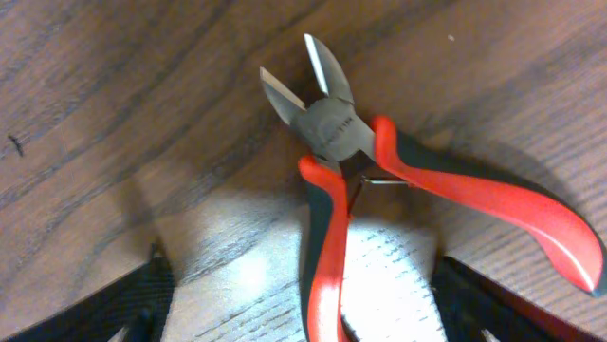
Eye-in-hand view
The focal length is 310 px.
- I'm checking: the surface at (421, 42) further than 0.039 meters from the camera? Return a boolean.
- true
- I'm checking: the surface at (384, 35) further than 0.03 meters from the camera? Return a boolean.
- true
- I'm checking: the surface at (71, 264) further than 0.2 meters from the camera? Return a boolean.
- false
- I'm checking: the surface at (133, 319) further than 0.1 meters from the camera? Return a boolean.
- false
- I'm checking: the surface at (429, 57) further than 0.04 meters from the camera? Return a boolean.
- true
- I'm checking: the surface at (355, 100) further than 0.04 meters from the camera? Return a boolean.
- true
